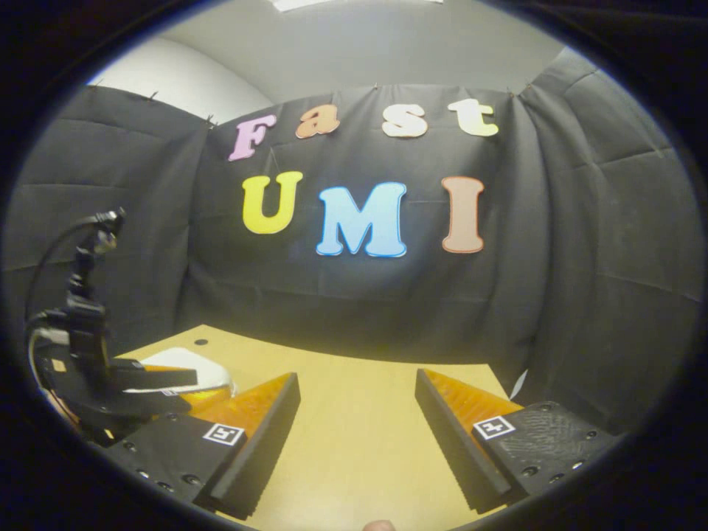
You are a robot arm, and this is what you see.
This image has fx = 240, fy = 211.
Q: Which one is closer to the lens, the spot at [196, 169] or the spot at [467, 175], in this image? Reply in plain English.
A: That's the spot at [467, 175].
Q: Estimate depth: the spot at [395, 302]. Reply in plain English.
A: The spot at [395, 302] sits about 767 millimetres away.
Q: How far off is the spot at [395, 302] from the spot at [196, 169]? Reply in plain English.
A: It comes to 1429 millimetres.
